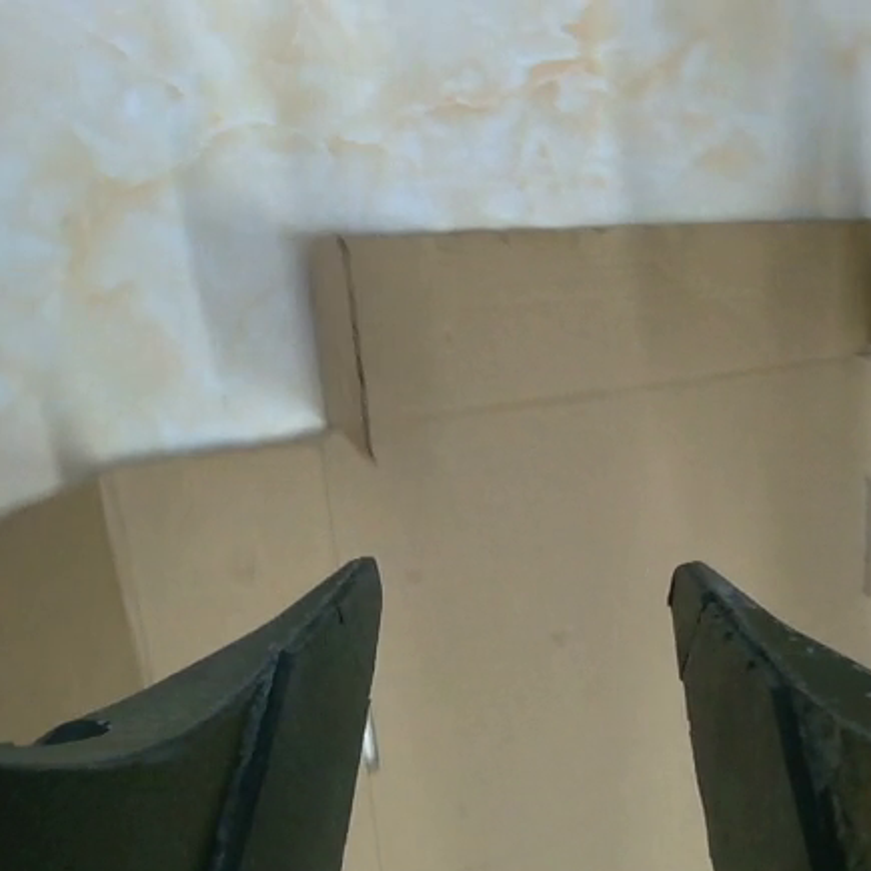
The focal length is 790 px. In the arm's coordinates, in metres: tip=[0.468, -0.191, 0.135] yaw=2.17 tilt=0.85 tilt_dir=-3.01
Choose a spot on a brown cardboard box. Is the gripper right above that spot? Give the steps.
Brown cardboard box: at (575, 411)
Where the gripper would land: (369, 496)
Gap right in the picture ≈ 0.079 m
Gap up in the picture ≈ 0.026 m
Picture right, in the arm's axes = (cos(yaw), sin(yaw)) = (cos(2.17), sin(2.17)) = (-0.564, 0.826)
Picture up, in the arm's axes = (-sin(yaw), cos(yaw)) = (-0.826, -0.564)
Move = gap right * picture right + gap up * picture up = 0.079 * (-0.564, 0.826) + 0.026 * (-0.826, -0.564) = (-0.066, 0.051) m
New position = tip + move = (0.468, -0.191) + (-0.066, 0.051) = (0.402, -0.140) m
Distance to move = sqrt((-0.066)^2 + 0.051^2) = 0.083 m
Lined up (within 0.02 m)? 0.083 >= 0.02, so no
